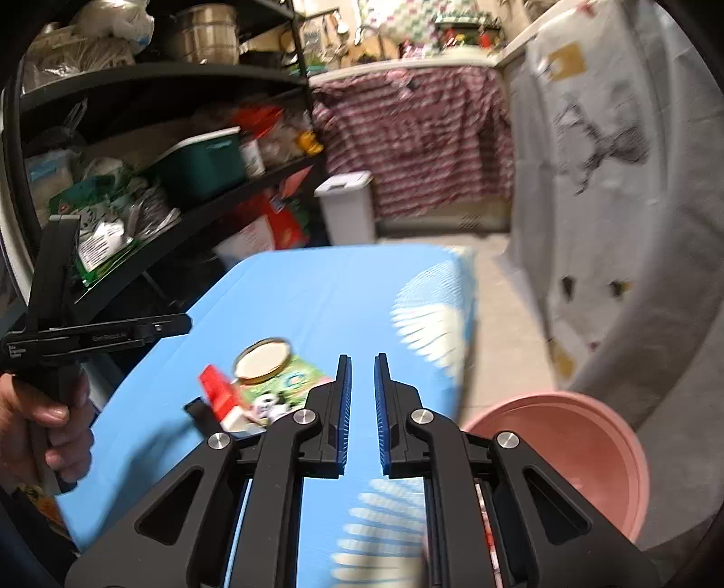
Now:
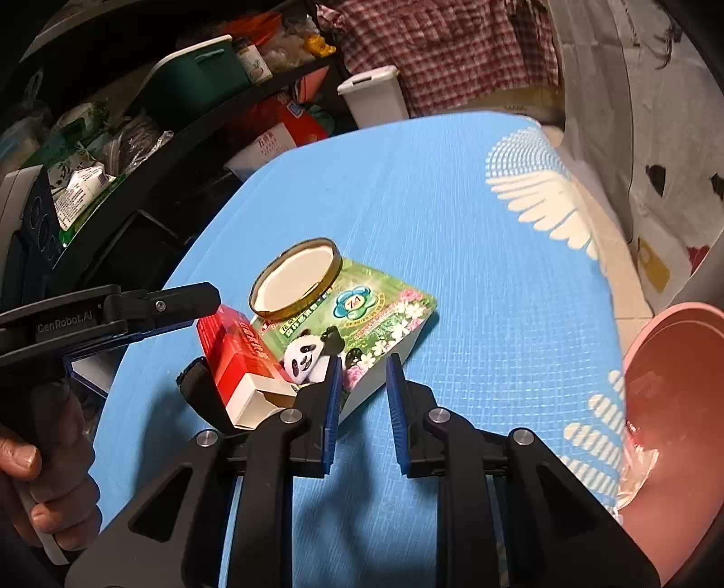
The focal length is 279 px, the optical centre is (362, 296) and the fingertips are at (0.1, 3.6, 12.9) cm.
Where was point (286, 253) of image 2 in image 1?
[258, 343]
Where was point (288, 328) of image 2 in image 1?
[256, 389]
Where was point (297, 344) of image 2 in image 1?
[262, 397]
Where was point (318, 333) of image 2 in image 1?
[274, 393]
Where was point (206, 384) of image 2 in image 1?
[205, 413]
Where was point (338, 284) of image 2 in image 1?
[288, 368]
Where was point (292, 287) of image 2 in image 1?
[260, 365]
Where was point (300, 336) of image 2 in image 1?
[264, 393]
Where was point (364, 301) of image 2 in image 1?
[302, 380]
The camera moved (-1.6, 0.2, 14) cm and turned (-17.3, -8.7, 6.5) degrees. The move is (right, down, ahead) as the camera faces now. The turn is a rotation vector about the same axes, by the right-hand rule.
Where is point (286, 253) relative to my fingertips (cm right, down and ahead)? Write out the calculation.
In image 1: (258, 343)
Lens distortion: too large to triangulate
Depth by eye ≈ 23.1 cm
Right of the camera ≈ -6.5 cm
Down from the camera ≈ -3.7 cm
Offset = (right, down, depth) - fingertips = (-6.5, -3.7, 23.1) - (0.1, 3.6, 12.9) = (-6.6, -7.3, 10.2) cm
Would the fingertips close on that exact spot? no
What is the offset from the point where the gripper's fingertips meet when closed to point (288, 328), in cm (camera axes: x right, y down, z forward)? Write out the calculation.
In image 1: (256, 389)
Lens distortion: too large to triangulate
Depth by eye ≈ 17.1 cm
Right of the camera ≈ -4.7 cm
Down from the camera ≈ 2.0 cm
Offset = (right, down, depth) - fingertips = (-4.7, 2.0, 17.1) - (0.1, 3.6, 12.9) = (-4.8, -1.6, 4.2) cm
Would the fingertips close on that exact spot? no
